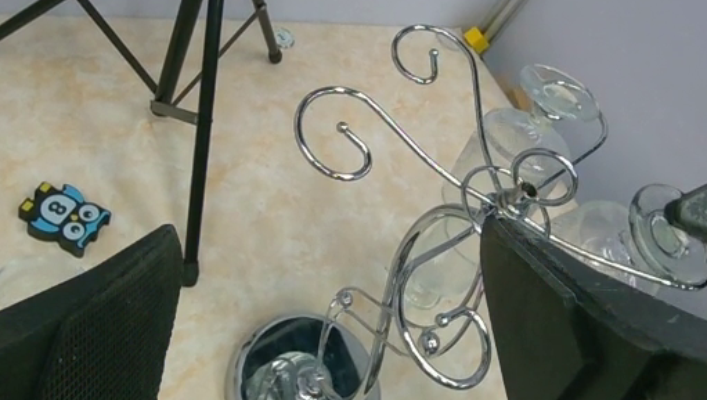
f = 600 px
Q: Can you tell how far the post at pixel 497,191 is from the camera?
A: 32.7cm
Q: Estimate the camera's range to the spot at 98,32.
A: 69.4cm
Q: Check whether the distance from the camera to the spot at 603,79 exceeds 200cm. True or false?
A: False
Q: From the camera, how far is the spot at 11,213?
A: 53.7cm
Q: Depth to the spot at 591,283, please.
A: 10.2cm
